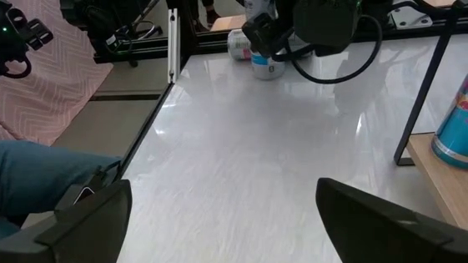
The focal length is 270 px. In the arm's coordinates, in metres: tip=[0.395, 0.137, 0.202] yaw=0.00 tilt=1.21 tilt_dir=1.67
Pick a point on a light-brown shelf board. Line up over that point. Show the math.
Light-brown shelf board: at (446, 178)
Spot straight below the gripper: below the image
Error right in the image ≈ 0.187 m
Error up in the image ≈ 0.098 m
Image right, in the arm's axes = (cos(yaw), sin(yaw)) = (cos(0.00), sin(0.00)) = (1.000, 0.000)
Image up, in the arm's axes = (-sin(yaw), cos(yaw)) = (0.000, 1.000)
Move = error right × image right + error up × image up = 0.187 × (1.000, 0.000) + 0.098 × (0.000, 1.000) = (0.187, 0.098) m
New position = tip + move = (0.395, 0.137) + (0.187, 0.098) = (0.582, 0.235) m
Length of the move = √(0.187² + 0.098²) = 0.211 m
Lined up to begin with (within 0.02 m)? 0.211 ≥ 0.02, so no
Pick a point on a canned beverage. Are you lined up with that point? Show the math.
Canned beverage: at (269, 69)
Spot straight below the gripper: below the image
Error right in the image ≈ 0.079 m
Error up in the image ≈ 0.383 m
Image right, in the arm's axes = (cos(yaw), sin(yaw)) = (cos(0.00), sin(0.00)) = (1.000, 0.000)
Image up, in the arm's axes = (-sin(yaw), cos(yaw)) = (0.000, 1.000)
Move = error right × image right + error up × image up = 0.079 × (1.000, 0.000) + 0.383 × (0.000, 1.000) = (0.079, 0.383) m
New position = tip + move = (0.395, 0.137) + (0.079, 0.383) = (0.474, 0.520) m
Length of the move = √(0.079² + 0.383²) = 0.391 m
Lined up (within 0.02 m)? 0.391 ≥ 0.02, so no
